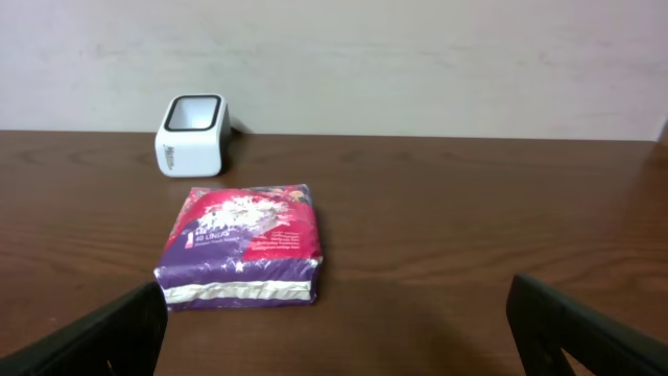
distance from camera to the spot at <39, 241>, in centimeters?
36.4 cm
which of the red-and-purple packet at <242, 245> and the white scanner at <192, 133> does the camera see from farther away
the white scanner
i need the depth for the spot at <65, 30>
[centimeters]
54.5 cm
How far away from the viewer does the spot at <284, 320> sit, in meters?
0.280 m
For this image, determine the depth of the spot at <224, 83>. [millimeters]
575 mm
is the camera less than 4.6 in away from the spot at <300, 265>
no
